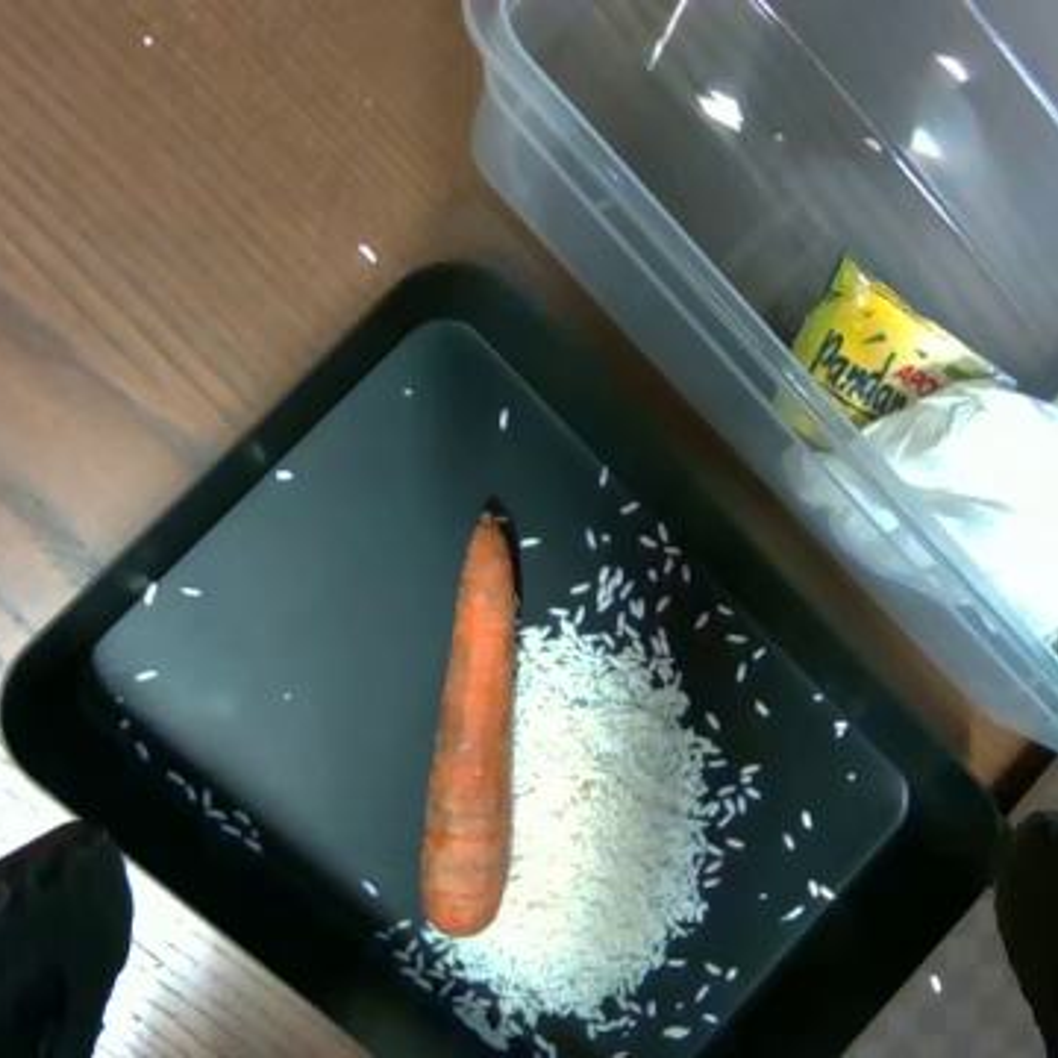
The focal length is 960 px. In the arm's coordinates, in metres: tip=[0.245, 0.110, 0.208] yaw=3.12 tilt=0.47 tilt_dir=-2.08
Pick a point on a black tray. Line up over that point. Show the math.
Black tray: at (216, 709)
Going straight down, the gripper lands at: (393, 602)
Offset right in the image ≈ -0.054 m
Offset up in the image ≈ -0.033 m
Image right, in the arm's axes = (cos(yaw), sin(yaw)) = (cos(3.12), sin(3.12)) = (-1.000, 0.022)
Image up, in the arm's axes = (-sin(yaw), cos(yaw)) = (-0.022, -1.000)
Move = offset right × image right + offset up × image up = -0.054 × (-1.000, 0.022) + (-0.033) × (-0.022, -1.000) = (0.055, 0.032) m
Goal = tip + move = (0.245, 0.110) + (0.055, 0.032) = (0.300, 0.142) m
Length of the move = √(0.055² + 0.032²) = 0.064 m
Already lined up (within 0.02 m)? 0.064 ≥ 0.02, so no
